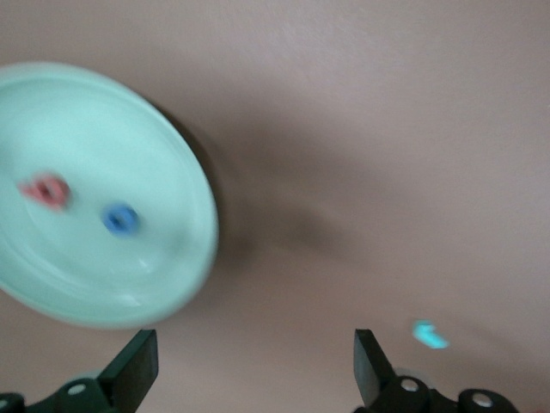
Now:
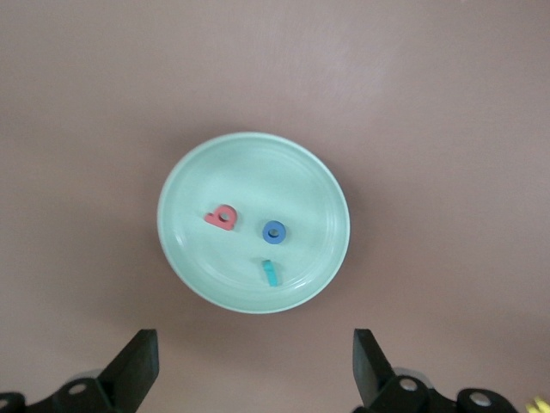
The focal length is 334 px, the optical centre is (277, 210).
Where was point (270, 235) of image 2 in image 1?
[116, 223]
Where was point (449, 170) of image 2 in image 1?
[358, 167]
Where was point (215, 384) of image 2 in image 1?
hidden
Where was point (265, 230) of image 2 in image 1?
[109, 215]
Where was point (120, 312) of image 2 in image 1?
out of view
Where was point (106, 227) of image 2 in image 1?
out of view
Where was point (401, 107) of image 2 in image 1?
[300, 70]
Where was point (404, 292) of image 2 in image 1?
[290, 311]
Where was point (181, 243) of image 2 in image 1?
out of view
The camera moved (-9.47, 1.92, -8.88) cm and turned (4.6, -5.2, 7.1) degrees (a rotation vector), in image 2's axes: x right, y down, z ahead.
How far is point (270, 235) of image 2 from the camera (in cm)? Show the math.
In image 1: (116, 223)
Lens distortion: small
Without the rotation = (116, 223) rotated by (-4.6, 5.2, -7.1) degrees = (155, 266)
Disparity in x = 155 - 270 = -115 px
Pixels from centre = 155 - 277 = -122 px
Depth = (focal length * move right - pixels from centre * move ahead) / disparity = (334 * (-9.47) - (-122) * (-8.88)) / (-115) = (-3162.98 - 1083.36) / (-115) = -4246.34 / (-115) = 36.9 cm
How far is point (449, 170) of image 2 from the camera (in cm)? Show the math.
In image 1: (358, 167)
Lens distortion: small
Without the rotation = (358, 167) rotated by (-4.6, 5.2, -7.1) degrees = (386, 182)
Disparity in x = 386 - 449 = -63 px
Pixels from centre = 386 - 277 = 109 px
Depth = (focal length * move right - pixels from centre * move ahead) / disparity = (334 * (-9.47) - 109 * (-8.88)) / (-63) = (-3162.98 - (-967.92)) / (-63) = -2195.06 / (-63) = 34.8 cm
